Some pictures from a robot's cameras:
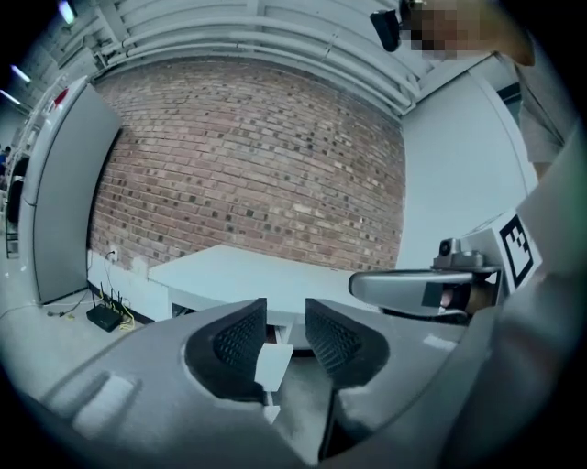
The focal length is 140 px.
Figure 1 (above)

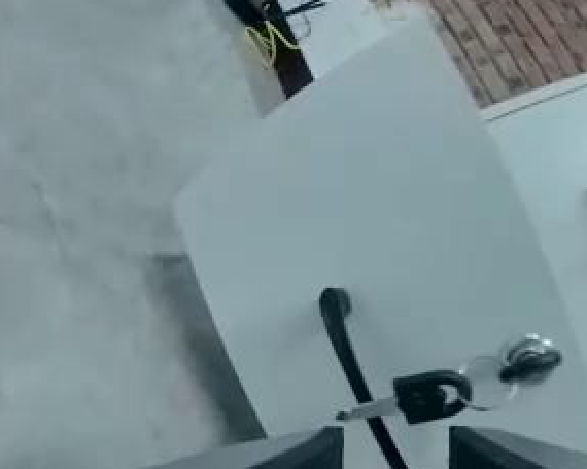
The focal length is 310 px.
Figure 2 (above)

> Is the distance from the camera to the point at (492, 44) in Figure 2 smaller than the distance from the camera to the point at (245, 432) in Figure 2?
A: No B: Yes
A
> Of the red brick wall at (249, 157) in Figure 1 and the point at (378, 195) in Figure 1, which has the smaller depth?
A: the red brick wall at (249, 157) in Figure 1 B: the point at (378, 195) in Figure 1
A
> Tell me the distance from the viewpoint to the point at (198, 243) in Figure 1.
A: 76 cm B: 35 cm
A
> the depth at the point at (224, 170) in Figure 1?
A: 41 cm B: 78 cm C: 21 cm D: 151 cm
B
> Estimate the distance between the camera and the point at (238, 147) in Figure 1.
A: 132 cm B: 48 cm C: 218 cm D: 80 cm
D
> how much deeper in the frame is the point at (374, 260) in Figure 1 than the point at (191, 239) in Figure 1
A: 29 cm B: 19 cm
A
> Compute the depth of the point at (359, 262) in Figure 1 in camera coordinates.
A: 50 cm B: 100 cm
B
